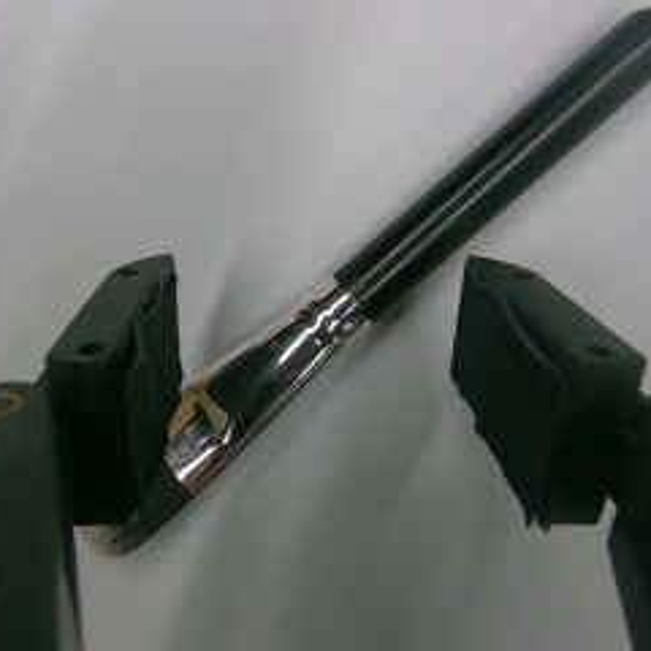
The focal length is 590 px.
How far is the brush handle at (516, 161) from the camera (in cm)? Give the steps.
Physical span ≈ 1.1 cm
Edges: (494, 136), (533, 181)
Span in the image = sqrt((533 - 494)^2 + (181 - 136)^2) = 60 px
Distance = focal length * physical span / span in the image = 590 * 1.1 / 60 = 10.8 cm
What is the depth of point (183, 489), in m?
0.107
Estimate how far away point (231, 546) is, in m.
0.114
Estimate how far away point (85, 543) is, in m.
0.115
